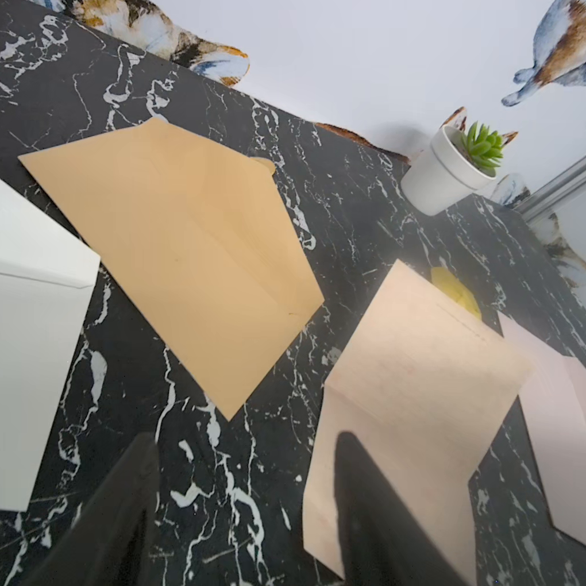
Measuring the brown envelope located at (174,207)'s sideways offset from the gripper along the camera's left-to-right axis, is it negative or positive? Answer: negative
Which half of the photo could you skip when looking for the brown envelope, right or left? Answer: right
